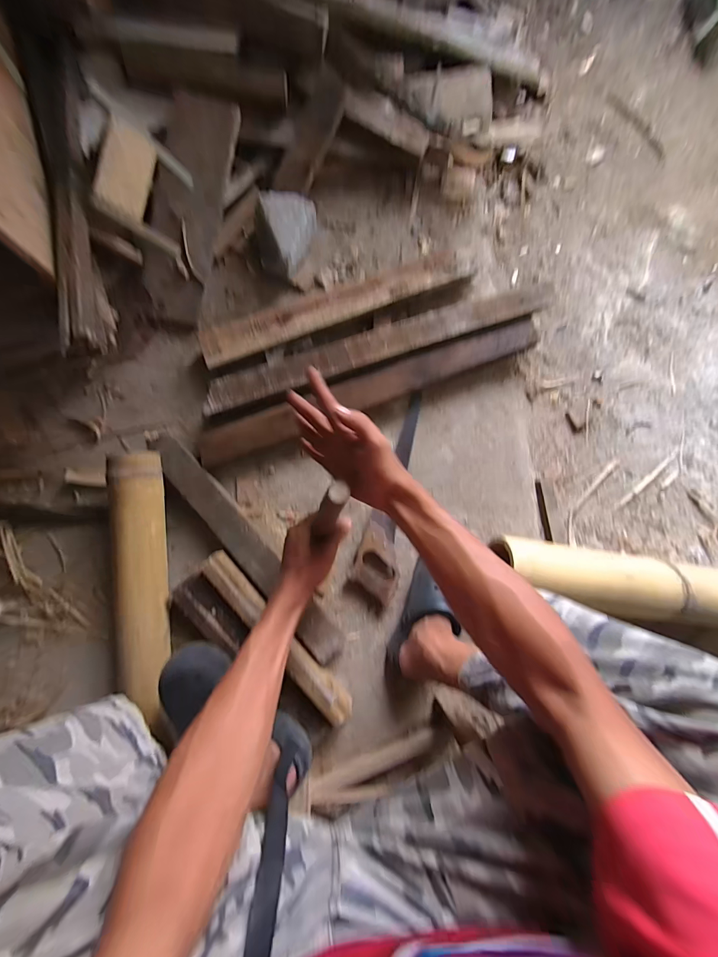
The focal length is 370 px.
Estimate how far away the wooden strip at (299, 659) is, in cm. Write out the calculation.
Opposite edges: (209, 556), (348, 718)
True size ≈ 37.4 cm
Apparent size = √((348 − 209)² + (718 − 556)²) = 213 px
Depth = focal length × true size ÷ apparent size = 370 × 37.4 ÷ 213 = 65.0 cm
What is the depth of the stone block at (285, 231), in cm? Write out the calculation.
Opposite edges: (286, 192), (287, 282)
True size ≈ 18.0 cm
Apparent size = √((287 − 286)² + (282 − 192)²) = 90 px
Depth = focal length × true size ÷ apparent size = 370 × 18.0 ÷ 90 = 74.0 cm
